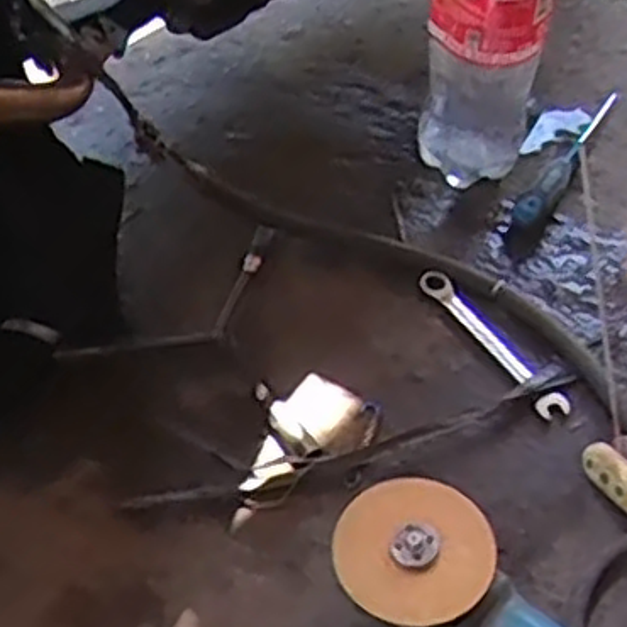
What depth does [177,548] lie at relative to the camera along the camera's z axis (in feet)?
2.28

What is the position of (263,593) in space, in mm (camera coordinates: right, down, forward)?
(-33, 185, 679)

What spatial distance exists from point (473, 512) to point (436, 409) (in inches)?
6.24

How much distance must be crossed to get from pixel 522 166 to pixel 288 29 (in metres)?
0.30

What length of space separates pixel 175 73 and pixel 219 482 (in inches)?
18.33

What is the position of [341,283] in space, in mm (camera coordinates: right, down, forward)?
(23, -25, 841)

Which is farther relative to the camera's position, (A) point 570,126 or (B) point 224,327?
(A) point 570,126

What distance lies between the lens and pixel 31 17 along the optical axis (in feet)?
2.30

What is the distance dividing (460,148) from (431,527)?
41.6 centimetres

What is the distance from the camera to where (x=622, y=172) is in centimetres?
94.0

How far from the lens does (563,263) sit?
34.31 inches

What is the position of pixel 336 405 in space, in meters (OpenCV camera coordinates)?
(0.017, 0.070, 0.770)

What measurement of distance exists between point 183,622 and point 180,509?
0.263ft

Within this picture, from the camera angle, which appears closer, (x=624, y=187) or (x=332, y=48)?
(x=624, y=187)

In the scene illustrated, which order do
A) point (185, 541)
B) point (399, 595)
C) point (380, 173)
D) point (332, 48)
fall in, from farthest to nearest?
point (332, 48)
point (380, 173)
point (185, 541)
point (399, 595)

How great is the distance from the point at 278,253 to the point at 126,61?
0.993ft

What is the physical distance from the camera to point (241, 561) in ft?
2.27

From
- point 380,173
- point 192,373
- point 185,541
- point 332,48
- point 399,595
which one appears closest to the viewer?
point 399,595

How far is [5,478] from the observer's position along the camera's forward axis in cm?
71.6

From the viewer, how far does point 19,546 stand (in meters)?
0.69

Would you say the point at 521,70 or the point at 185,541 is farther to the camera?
the point at 521,70

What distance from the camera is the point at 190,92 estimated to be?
99.8 centimetres

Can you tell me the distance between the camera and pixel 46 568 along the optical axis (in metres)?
0.69
